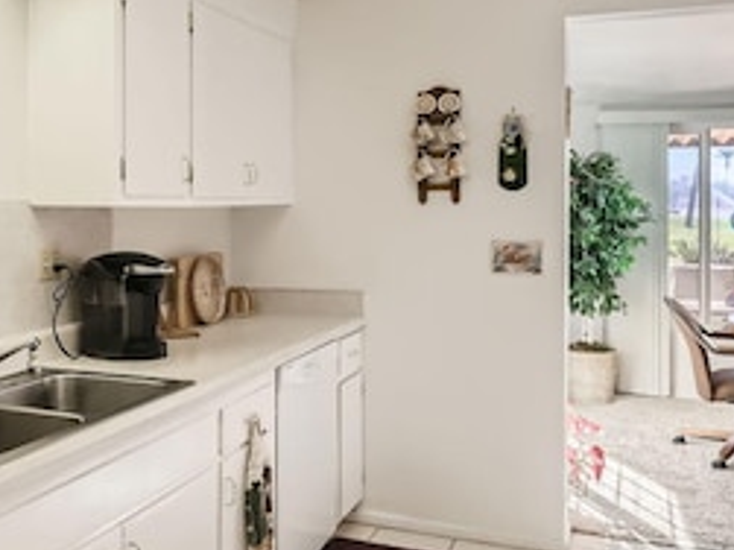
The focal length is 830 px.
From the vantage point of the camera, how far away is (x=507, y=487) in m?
3.42

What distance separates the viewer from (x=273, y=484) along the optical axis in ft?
8.83

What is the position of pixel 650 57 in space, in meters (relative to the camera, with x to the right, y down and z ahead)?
(1.65, -1.30, 4.93)

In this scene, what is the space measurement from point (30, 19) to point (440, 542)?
2505mm

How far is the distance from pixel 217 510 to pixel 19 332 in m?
0.79

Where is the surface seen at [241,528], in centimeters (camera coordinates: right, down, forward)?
(-38, 74, 250)

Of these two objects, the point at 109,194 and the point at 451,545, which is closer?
the point at 109,194

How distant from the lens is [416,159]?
3.39m

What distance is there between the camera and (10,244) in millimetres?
2388

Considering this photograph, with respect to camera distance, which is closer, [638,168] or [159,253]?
[159,253]

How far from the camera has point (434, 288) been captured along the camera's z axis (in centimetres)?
344

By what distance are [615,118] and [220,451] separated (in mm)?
4919

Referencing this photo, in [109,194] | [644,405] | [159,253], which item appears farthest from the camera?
[644,405]

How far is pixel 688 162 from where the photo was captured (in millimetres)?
6356

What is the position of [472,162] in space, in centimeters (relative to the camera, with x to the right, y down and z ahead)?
(41, -46, 334)

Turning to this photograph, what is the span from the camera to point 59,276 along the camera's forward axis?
2.59 meters

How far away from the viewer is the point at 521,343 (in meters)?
3.35

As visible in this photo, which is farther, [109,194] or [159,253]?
[159,253]

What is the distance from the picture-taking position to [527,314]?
3.33m

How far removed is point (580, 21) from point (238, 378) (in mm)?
1951

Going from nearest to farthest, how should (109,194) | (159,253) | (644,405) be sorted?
(109,194) → (159,253) → (644,405)

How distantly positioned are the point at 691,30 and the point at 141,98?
302cm

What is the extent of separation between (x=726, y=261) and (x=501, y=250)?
374 centimetres
